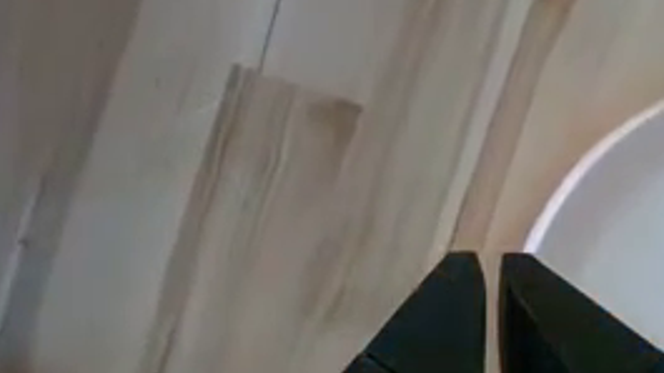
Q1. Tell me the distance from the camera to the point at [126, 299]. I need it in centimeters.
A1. about 26.5 centimeters

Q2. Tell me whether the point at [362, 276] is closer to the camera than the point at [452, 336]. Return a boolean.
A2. false

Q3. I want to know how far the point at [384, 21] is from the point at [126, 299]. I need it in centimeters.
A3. about 12.0 centimeters

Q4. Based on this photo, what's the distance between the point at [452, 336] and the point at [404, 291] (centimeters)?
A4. about 20.5 centimeters

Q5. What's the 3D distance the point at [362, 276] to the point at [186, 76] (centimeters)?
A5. about 8.7 centimeters

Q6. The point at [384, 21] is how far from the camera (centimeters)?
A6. about 26.3 centimeters

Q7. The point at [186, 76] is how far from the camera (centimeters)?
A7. about 25.5 centimeters

